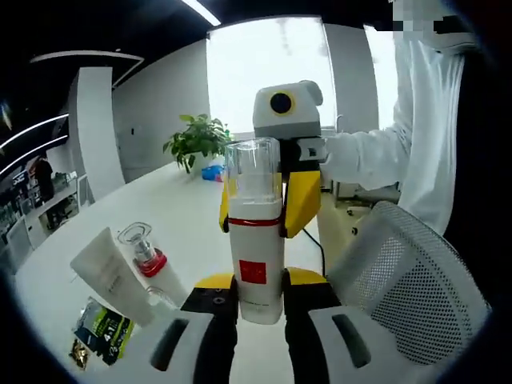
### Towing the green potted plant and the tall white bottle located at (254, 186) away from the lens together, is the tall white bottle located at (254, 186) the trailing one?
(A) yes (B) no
(A)

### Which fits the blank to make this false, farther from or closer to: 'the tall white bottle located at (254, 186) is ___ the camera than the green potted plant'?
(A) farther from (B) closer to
(A)

